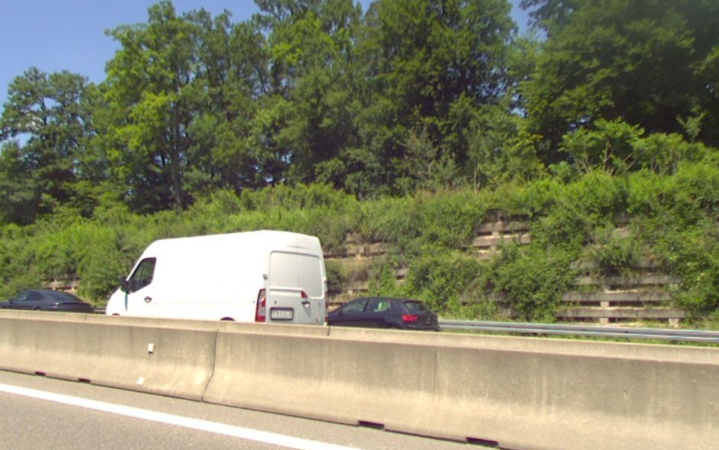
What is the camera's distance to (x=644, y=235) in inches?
1143

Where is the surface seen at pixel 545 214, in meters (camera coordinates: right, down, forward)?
(7.44, -0.39, 31.90)

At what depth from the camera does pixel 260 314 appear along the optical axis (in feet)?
46.1

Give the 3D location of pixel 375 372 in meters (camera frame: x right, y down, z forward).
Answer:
(0.14, 1.38, 7.38)

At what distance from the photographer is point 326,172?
55.2 m

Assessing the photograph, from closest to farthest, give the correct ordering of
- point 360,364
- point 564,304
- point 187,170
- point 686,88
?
point 360,364, point 564,304, point 686,88, point 187,170

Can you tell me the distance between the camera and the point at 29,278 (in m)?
53.9

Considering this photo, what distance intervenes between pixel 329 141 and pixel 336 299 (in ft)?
166

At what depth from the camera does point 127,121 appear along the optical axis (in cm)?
7674

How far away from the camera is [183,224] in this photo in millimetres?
46410

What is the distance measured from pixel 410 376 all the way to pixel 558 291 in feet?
79.4

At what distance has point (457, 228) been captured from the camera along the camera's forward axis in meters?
34.0

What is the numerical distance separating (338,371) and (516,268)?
948 inches

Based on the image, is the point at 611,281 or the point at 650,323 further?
the point at 611,281

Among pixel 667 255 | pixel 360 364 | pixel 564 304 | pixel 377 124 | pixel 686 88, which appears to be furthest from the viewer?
pixel 377 124

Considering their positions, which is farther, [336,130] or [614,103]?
[336,130]

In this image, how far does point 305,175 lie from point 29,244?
21.6m

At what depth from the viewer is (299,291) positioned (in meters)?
13.5

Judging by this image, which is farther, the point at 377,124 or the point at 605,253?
the point at 377,124

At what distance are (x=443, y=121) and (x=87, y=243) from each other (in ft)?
84.5

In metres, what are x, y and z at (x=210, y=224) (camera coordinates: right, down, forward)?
(-8.62, -0.04, 43.53)

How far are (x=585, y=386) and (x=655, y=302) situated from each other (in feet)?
78.6

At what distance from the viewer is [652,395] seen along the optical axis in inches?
230
